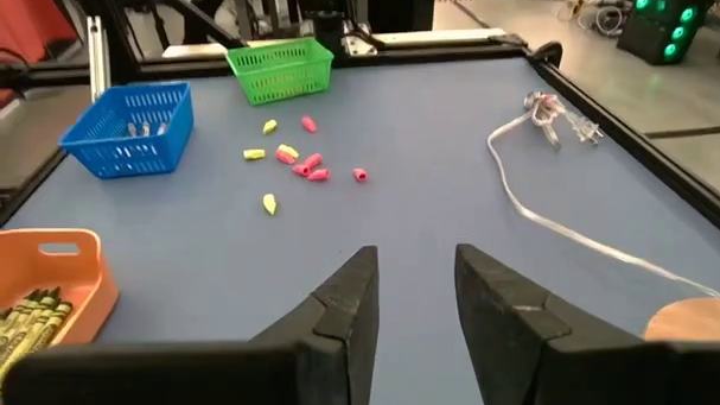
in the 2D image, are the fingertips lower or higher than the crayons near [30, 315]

higher

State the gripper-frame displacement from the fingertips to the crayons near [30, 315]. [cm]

left by 28.1 cm, down by 12.9 cm and forward by 15.1 cm

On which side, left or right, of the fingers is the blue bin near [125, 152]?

left

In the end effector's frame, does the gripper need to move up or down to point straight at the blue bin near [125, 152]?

down

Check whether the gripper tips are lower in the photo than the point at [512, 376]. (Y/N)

N

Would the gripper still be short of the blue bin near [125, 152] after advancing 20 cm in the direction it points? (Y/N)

Y

